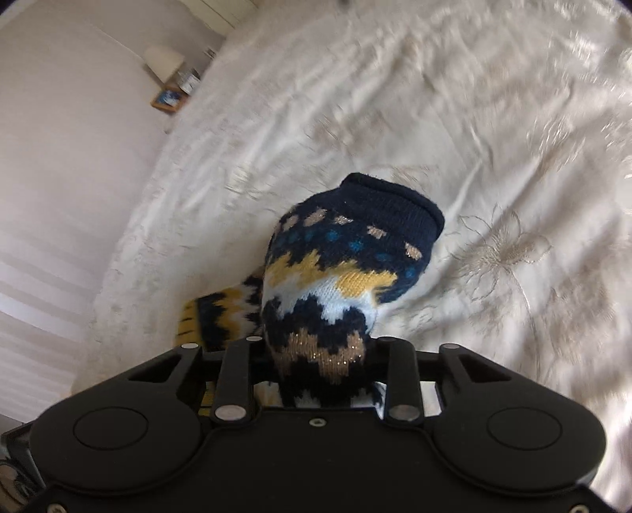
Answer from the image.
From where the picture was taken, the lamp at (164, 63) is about 1227 mm away.
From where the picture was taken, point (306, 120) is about 362 mm away.
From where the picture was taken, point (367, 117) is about 289 mm away.
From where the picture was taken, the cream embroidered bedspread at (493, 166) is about 184 mm away.
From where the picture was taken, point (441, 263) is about 189 mm away.
